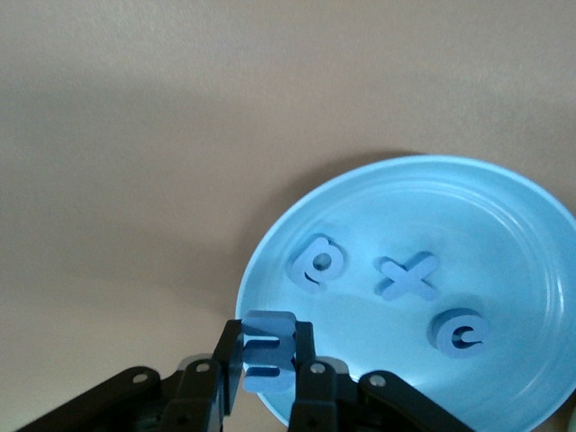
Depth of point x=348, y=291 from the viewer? It's roughly 21.2 centimeters from the lens.
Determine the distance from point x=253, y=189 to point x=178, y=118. Best guess: 5.7 centimeters.
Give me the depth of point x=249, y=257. Approximately 21.5 centimeters.
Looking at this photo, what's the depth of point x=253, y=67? Around 18.3 centimeters.
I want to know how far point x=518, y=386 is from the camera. 21.8 centimeters.
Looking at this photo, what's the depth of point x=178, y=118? Depth: 19.3 centimeters.
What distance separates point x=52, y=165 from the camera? The camera is 20.5 centimeters from point x=52, y=165.
